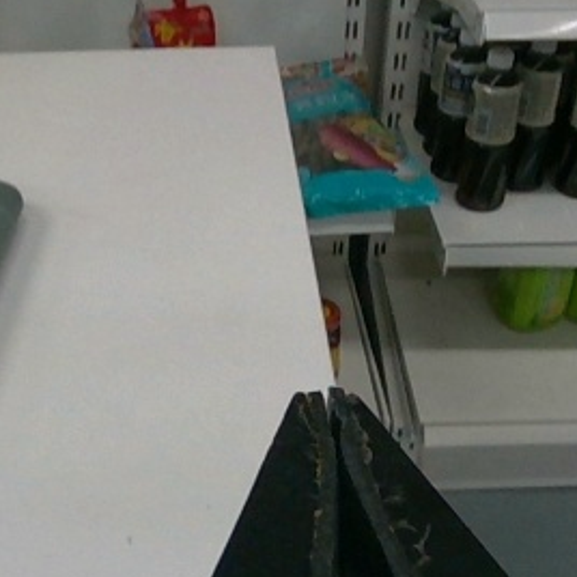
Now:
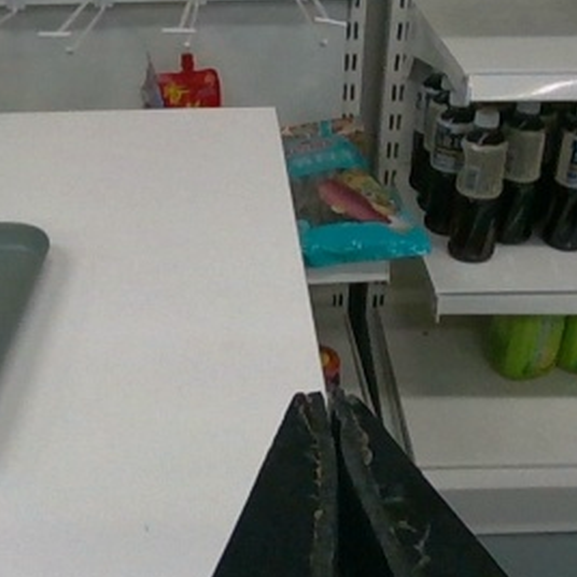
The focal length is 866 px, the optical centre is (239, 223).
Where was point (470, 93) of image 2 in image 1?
[484, 31]
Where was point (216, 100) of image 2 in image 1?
[210, 38]
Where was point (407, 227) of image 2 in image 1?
[414, 175]
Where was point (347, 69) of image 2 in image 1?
[350, 5]
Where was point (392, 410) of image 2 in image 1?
[394, 363]
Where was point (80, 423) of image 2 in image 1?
[56, 412]
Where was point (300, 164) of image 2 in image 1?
[300, 107]
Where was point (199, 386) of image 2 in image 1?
[190, 368]
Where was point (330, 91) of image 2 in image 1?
[332, 29]
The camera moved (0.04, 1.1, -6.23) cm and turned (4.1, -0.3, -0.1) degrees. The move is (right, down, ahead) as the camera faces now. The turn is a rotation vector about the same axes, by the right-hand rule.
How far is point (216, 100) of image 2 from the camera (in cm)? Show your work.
Match in image 1: (210, 38)
Lens distortion: small
With the camera's turn undone = (210, 38) rotated by (-4.1, 0.3, 0.1) degrees = (215, 102)
Disparity in y = 102 - 100 = 2 px, too small to triangulate
Estimated depth ~ 125.1 cm
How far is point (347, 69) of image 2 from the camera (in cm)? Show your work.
Match in image 1: (350, 5)
Lens distortion: small
With the camera's turn undone = (350, 5) rotated by (-4.1, 0.3, 0.1) degrees = (353, 70)
Disparity in x = 353 - 347 = 6 px, too small to triangulate
Estimated depth ~ 129.9 cm
